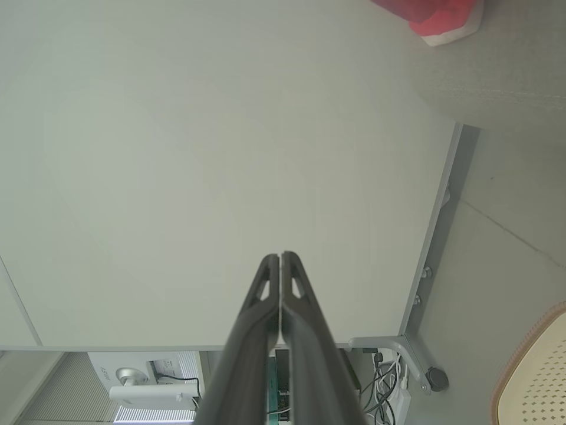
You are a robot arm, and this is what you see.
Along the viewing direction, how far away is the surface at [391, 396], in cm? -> 108.5 cm.
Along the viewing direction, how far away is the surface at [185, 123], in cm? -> 65.8 cm.
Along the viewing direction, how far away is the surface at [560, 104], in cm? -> 17.7 cm.
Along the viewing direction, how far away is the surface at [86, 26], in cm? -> 57.6 cm.
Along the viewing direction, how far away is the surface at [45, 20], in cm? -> 56.4 cm.
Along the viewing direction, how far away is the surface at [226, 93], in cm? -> 64.3 cm.
